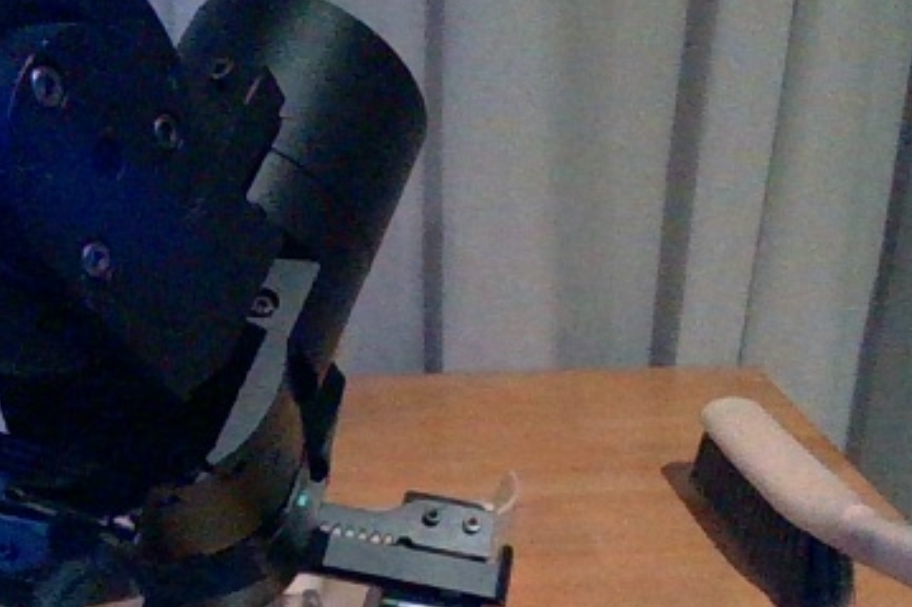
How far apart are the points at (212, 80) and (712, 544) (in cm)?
41.6
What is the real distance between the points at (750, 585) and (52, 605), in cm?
38.7
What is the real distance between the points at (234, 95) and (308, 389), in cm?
6.2
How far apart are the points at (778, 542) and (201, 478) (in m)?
0.382
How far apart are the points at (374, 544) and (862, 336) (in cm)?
68.3
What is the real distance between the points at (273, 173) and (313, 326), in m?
0.032
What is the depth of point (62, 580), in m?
0.187
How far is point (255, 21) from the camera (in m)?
0.217
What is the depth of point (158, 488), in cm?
18.4
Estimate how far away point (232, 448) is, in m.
0.189
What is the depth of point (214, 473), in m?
0.189
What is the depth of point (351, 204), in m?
0.212
